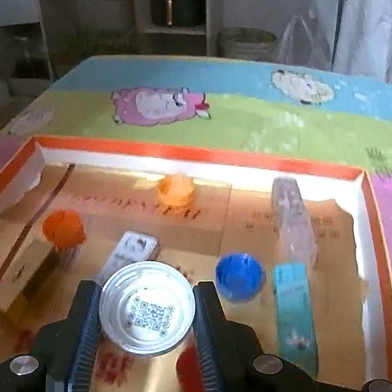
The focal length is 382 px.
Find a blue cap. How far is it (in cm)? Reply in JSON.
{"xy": [240, 276], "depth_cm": 22.8}
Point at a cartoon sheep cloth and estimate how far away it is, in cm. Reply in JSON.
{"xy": [156, 104], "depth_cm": 45.0}
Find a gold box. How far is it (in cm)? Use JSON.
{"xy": [32, 279], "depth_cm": 23.7}
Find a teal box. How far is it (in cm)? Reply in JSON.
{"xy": [293, 307], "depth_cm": 20.8}
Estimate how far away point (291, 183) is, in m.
0.284
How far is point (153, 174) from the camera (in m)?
0.334
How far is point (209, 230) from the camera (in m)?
0.278
